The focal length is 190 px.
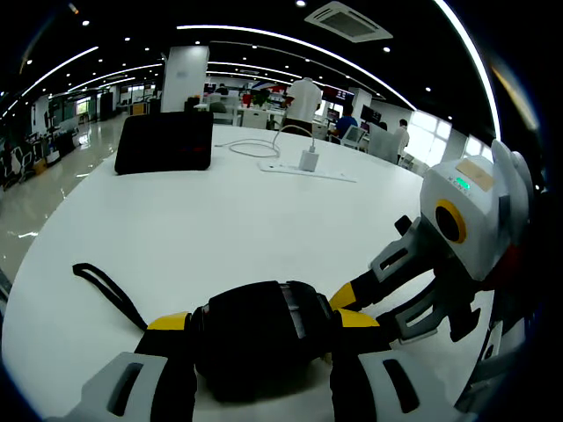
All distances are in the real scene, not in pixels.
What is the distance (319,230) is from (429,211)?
0.183 meters

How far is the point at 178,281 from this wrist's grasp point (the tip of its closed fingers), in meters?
0.106

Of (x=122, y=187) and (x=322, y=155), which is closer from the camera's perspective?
(x=122, y=187)

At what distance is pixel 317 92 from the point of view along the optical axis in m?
2.440

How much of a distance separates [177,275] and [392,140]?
6.292 feet

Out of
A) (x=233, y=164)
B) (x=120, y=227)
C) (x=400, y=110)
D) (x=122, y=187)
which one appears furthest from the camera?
(x=400, y=110)

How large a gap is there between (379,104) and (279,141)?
7.264m

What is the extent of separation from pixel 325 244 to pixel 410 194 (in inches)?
24.88

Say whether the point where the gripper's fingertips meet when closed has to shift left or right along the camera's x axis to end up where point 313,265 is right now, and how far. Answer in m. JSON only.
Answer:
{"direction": "right", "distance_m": 0.049}

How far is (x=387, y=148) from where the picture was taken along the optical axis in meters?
1.385

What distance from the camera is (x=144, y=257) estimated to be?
0.174m

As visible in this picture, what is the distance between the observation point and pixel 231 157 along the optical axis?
45.8 centimetres

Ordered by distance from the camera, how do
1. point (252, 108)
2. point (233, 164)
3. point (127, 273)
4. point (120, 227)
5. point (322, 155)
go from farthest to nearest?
point (252, 108) > point (322, 155) > point (233, 164) > point (120, 227) > point (127, 273)

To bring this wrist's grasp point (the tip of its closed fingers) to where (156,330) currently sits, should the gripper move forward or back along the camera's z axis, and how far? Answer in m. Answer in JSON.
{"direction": "back", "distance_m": 0.044}

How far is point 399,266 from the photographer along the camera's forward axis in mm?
125

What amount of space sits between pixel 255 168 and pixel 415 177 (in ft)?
4.397

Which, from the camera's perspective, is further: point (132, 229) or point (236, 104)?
point (236, 104)

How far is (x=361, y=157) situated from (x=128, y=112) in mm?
6068

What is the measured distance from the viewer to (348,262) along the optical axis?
0.231 m

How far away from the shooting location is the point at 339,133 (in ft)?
9.543

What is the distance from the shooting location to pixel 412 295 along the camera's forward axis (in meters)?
0.195

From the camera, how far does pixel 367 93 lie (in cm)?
478.3

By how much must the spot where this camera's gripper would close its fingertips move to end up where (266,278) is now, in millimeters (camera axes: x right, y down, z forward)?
(-8, -1, 76)

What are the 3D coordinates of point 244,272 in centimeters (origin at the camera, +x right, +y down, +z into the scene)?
(-2.6, 5.2, 19.2)

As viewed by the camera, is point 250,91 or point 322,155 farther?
point 250,91

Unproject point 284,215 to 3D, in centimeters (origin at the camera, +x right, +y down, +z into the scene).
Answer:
(2.3, -1.2, 28.9)

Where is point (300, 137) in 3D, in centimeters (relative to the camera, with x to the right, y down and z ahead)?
(16.1, -45.2, 90.0)
